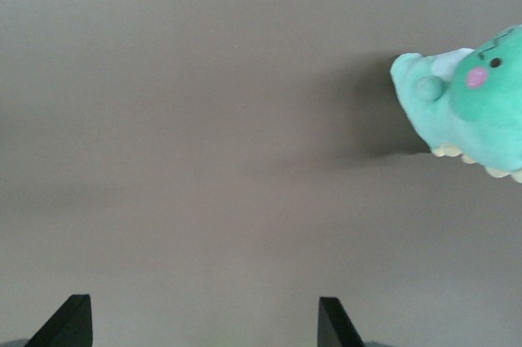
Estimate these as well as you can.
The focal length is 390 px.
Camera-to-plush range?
326 mm

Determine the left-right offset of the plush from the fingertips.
220 mm right

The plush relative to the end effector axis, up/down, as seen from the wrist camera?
93 mm up

